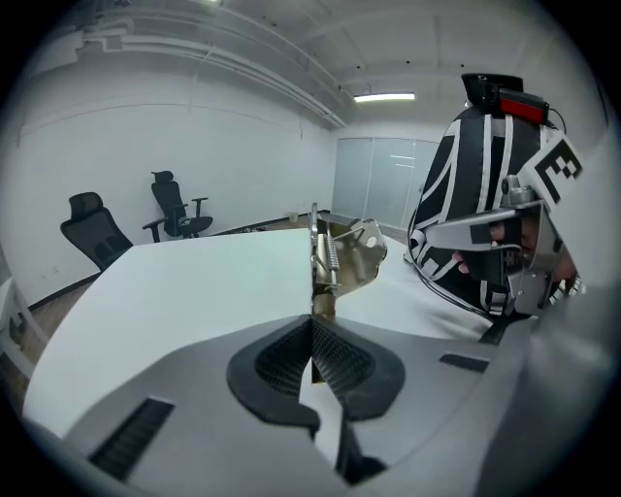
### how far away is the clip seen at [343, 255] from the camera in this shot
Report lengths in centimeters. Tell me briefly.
Measured from the camera, the clip seen at [343, 255] is 11.6 centimeters away.

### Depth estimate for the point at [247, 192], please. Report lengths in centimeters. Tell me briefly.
Along the camera's viewing axis, the point at [247, 192] is 255.1 centimeters out.

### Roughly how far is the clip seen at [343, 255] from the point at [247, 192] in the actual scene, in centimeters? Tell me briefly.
The Euclidean distance from the clip seen at [343, 255] to the point at [247, 192] measures 289.3 centimeters.

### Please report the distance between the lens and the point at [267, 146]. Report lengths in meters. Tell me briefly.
In this image, the depth of the point at [267, 146] is roughly 2.509 meters.

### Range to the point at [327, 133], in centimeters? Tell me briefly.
The z-distance from the camera to the point at [327, 133] is 375.3 centimeters.

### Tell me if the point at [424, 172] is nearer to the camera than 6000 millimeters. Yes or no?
yes

